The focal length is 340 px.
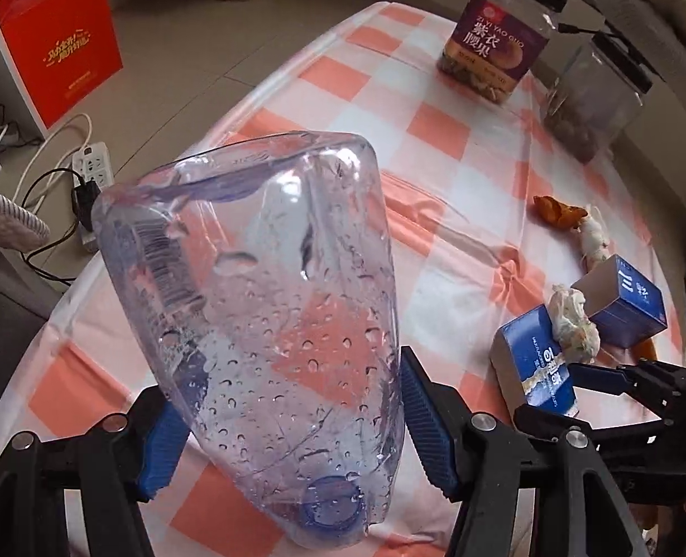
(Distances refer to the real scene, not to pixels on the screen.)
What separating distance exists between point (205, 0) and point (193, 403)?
121.4cm

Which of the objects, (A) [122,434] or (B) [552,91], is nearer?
(A) [122,434]

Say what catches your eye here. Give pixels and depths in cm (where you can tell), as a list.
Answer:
- checked tablecloth (424,134): 28.4 cm
- jar (502,45): 27.4 cm
- taller blue box (631,302)
- clear plastic bottle (262,302)
- crumpled tissue (575,324): 20.7 cm
- flat blue biscuit box (536,363): 20.4 cm

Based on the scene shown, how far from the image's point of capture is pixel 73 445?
0.193ft

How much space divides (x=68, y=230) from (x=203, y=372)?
0.536m

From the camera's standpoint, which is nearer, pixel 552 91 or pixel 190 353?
pixel 190 353

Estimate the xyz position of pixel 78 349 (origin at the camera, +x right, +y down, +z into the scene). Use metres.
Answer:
(-0.152, 0.043, 0.154)

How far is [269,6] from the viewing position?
2.624 ft

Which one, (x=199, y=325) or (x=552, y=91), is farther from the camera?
(x=552, y=91)

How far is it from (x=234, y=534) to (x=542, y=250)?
1.018 feet

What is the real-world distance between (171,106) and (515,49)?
618mm

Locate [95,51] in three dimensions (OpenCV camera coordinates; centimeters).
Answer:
(-51.9, -49.9, 47.5)

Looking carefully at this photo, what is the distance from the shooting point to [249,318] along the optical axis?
78 millimetres

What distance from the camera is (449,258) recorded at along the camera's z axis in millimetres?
238

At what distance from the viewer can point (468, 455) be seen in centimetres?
7.1

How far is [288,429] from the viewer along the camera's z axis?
0.085 meters

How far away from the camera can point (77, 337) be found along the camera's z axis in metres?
0.156

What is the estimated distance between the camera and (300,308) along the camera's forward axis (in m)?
0.082
